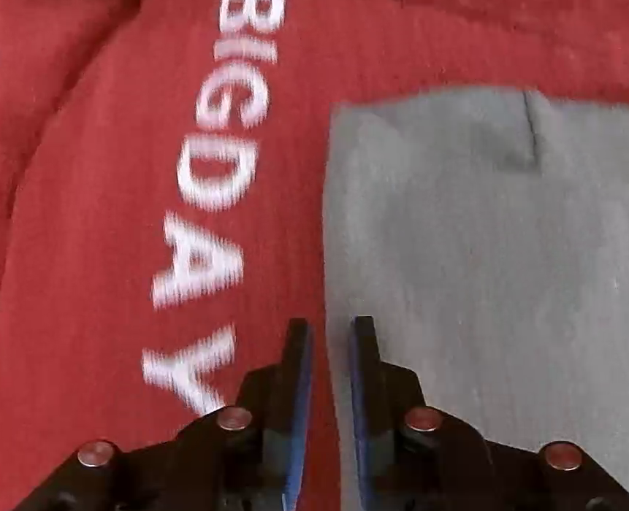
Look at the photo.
nearest to cam (the grey garment near (585, 301)|the red sofa cushion near (74, 301)) ... The grey garment
point (417, 49) z-depth ... 0.186 metres
point (209, 59) depth (from camera) ... 0.195 metres
depth of point (534, 76) ... 0.183 metres
